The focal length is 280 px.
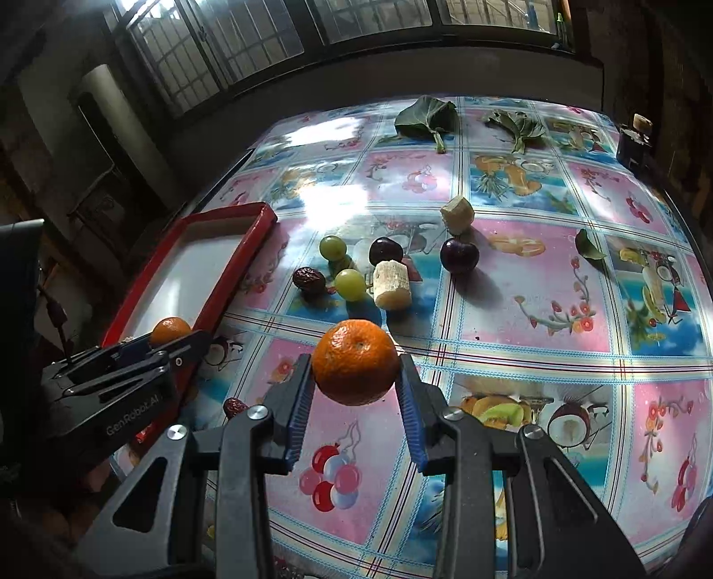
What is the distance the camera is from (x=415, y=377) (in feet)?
0.31

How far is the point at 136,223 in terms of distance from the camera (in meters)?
1.29

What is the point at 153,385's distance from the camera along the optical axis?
9.3 cm

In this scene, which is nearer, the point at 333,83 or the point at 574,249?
the point at 574,249

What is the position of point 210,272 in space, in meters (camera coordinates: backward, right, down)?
(-0.303, -0.175, -0.026)

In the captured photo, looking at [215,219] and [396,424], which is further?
[215,219]

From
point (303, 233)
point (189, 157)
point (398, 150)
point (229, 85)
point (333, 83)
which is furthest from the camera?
point (189, 157)

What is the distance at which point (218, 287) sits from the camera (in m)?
0.24

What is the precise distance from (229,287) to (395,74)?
1222mm

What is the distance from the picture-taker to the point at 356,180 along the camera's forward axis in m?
0.33

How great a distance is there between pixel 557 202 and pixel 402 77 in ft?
3.69

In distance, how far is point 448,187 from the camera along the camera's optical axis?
27.3cm

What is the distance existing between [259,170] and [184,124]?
1.62 metres

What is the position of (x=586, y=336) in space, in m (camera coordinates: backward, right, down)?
(-0.143, 0.168, 0.031)

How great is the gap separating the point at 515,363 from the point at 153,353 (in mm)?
227

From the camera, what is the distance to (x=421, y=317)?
0.20 m

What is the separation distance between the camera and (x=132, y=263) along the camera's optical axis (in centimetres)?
120.8

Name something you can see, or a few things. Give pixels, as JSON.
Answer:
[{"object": "small leaf", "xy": [589, 246]}]
